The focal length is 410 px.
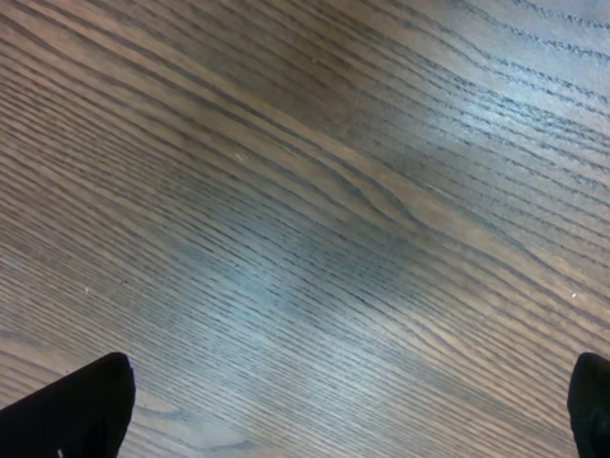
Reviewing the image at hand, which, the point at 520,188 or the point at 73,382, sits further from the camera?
the point at 520,188

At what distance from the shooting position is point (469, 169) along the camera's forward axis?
0.500ft

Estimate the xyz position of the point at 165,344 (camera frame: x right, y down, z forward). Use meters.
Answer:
(-0.067, 0.056, 0.206)

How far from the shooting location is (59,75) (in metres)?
0.167

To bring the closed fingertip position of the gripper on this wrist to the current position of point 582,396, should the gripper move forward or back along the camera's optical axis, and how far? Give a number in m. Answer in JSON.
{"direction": "back", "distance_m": 0.019}

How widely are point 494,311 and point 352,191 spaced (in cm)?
8.1

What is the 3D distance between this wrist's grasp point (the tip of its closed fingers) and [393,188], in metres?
0.086

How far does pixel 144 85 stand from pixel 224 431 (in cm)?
17.2

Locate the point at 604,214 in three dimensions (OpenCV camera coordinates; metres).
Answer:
(0.116, -0.006, 0.149)

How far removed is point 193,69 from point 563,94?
0.135 m

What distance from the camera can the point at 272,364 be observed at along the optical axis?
0.655ft

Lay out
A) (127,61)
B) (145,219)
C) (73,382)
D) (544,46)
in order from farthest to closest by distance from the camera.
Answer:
(145,219)
(127,61)
(544,46)
(73,382)

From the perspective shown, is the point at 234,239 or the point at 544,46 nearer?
the point at 544,46

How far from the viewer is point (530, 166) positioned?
14.8 cm

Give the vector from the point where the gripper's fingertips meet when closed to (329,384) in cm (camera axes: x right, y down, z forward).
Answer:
(0.4, 4.1, 10.4)

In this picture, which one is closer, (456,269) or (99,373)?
(99,373)

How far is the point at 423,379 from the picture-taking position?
0.189m

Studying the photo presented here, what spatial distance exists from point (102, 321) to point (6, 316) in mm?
50

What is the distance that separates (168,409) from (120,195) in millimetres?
115

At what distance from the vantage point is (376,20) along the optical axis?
0.141 meters

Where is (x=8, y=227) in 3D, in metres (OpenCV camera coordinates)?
(-0.132, -0.001, 0.196)

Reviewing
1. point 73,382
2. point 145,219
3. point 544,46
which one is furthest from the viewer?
point 145,219

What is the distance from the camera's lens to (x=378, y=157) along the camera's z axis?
0.157m

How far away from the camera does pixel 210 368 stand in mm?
206

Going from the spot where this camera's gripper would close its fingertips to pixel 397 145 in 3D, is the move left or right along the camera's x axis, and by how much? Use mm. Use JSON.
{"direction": "right", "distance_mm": 27}

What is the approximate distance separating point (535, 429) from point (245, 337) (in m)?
0.147

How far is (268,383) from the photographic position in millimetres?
204
